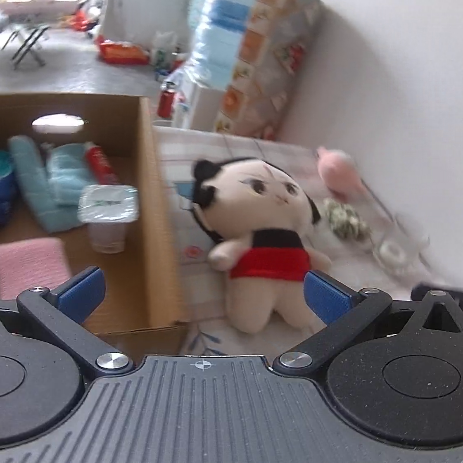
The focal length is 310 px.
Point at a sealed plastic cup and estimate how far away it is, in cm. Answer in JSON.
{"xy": [109, 215], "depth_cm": 31.0}
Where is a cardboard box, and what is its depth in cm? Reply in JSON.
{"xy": [158, 215], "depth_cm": 25.2}
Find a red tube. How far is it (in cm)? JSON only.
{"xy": [100, 166], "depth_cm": 42.4}
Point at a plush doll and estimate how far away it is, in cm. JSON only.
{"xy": [262, 232], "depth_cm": 31.7}
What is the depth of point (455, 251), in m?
0.411
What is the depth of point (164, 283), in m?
0.218
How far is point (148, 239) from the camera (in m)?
0.288
